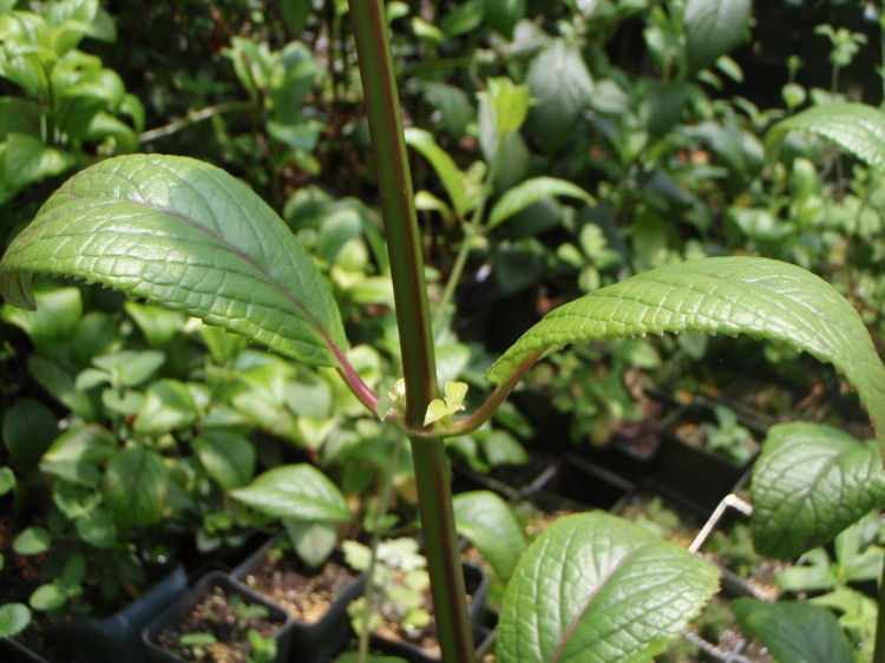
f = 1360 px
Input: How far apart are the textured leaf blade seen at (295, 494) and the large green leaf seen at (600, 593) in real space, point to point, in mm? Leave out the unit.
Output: 179
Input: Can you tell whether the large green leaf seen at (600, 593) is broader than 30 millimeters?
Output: Yep.
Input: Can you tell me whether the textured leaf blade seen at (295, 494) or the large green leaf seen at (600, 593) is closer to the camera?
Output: large green leaf
